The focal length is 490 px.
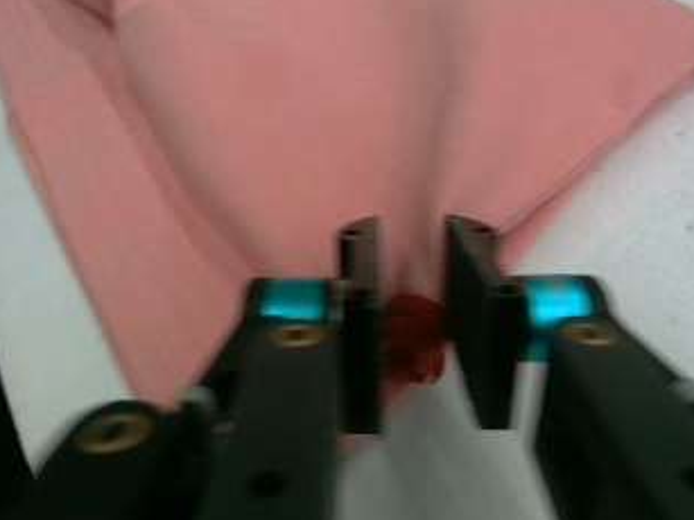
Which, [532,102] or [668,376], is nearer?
[668,376]

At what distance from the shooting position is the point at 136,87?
7.27 inches

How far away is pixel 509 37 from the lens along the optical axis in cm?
16.4

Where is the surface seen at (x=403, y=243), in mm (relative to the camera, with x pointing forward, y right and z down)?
(124, 14, -4)

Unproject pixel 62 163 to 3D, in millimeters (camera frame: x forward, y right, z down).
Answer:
(182, -104, -35)

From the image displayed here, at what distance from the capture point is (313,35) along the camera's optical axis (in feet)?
0.599

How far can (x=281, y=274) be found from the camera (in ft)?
0.405

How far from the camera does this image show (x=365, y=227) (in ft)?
0.332

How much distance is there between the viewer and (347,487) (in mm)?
106

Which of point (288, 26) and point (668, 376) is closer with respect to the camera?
point (668, 376)

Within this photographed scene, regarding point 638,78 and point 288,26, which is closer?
point 638,78

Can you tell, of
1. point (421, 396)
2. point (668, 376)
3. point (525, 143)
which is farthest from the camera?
point (525, 143)

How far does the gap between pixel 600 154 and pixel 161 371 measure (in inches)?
5.36

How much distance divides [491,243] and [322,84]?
0.103 meters

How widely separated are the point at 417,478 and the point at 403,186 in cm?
7.4

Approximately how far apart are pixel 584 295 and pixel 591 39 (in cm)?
12.3

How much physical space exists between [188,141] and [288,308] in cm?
10.1

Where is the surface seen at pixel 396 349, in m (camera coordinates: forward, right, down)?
(0.099, 0.010, 0.018)

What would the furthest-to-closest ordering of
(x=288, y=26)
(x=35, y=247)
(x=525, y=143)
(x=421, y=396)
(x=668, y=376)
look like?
(x=288, y=26)
(x=35, y=247)
(x=525, y=143)
(x=421, y=396)
(x=668, y=376)

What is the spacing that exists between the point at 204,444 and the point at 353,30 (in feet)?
0.531

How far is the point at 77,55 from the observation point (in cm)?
21.8

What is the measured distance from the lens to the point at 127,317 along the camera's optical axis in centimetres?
14.1

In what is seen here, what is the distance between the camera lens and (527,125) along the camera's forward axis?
5.59 inches
